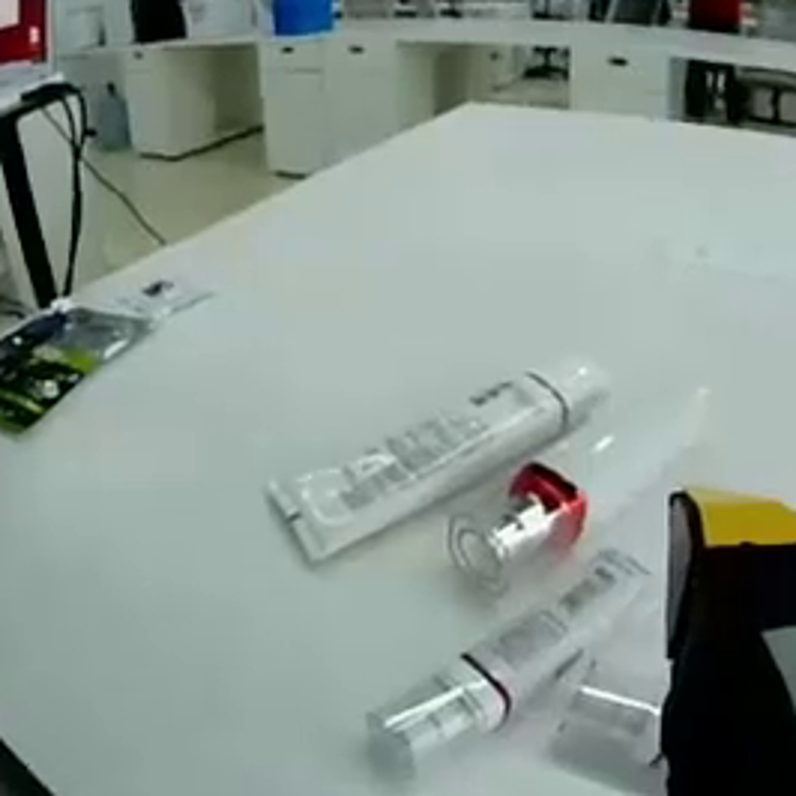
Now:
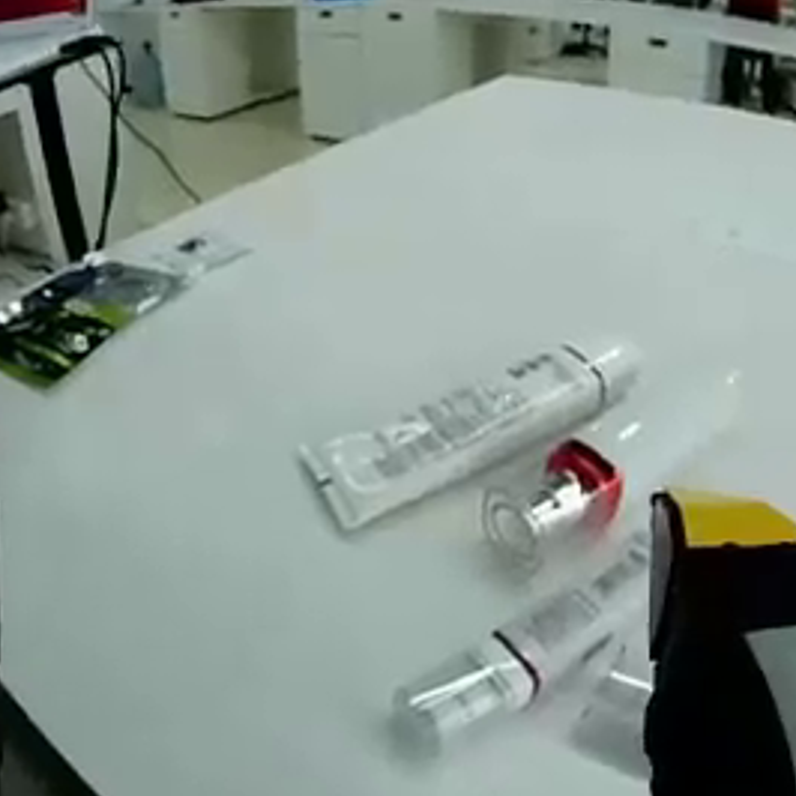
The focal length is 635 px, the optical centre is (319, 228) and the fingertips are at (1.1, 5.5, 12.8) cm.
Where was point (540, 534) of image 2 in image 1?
[504, 556]
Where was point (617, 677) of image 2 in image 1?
[590, 692]
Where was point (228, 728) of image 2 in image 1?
[206, 758]
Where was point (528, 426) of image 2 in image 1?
[489, 453]
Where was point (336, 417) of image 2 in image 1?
[306, 449]
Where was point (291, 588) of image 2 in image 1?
[263, 620]
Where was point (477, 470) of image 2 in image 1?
[441, 497]
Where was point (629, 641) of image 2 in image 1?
[601, 656]
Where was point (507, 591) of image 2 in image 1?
[474, 613]
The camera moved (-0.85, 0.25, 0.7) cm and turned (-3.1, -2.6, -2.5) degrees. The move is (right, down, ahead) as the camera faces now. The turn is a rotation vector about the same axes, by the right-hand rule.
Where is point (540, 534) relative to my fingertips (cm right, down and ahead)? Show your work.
In image 1: (504, 556)
Lens distortion: too large to triangulate
Estimated depth: about 22.6 cm
Right of the camera: about 9.0 cm
Down from the camera: about 12.5 cm
Offset = (right, down, depth) - fingertips = (9.0, 12.5, 22.6) - (1.1, 5.5, 12.8) = (7.9, 7.0, 9.8) cm
Would closing now pinch that exact spot? no
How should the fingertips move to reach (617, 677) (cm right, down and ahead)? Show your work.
In image 1: (590, 692)
Lens distortion: too large to triangulate
Estimated depth: about 16.1 cm
Right of the camera: about 10.4 cm
Down from the camera: about 15.7 cm
Offset = (right, down, depth) - fingertips = (10.4, 15.7, 16.1) - (1.1, 5.5, 12.8) = (9.3, 10.2, 3.3) cm
Would closing now pinch that exact spot? no
